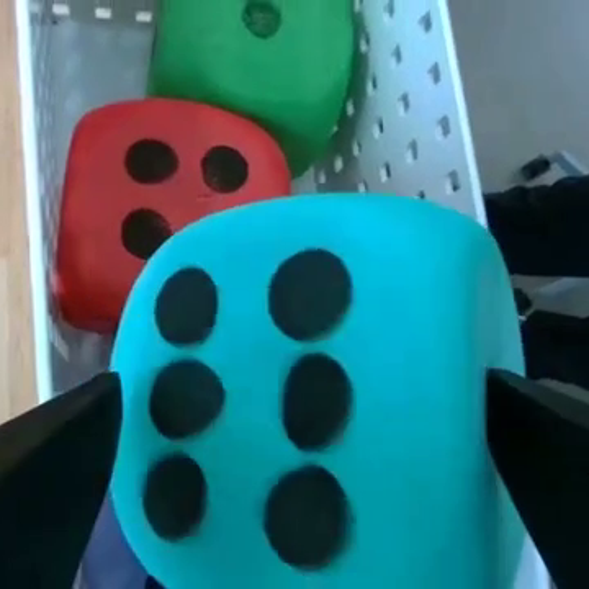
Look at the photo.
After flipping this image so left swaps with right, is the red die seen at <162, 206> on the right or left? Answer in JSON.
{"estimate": "right"}
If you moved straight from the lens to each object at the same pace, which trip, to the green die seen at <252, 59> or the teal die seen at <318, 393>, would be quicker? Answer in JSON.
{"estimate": "the teal die"}
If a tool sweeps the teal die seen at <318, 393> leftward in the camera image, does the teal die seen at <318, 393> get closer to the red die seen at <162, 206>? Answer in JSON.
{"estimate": "yes"}
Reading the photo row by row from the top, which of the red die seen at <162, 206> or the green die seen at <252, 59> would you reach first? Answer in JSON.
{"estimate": "the green die"}
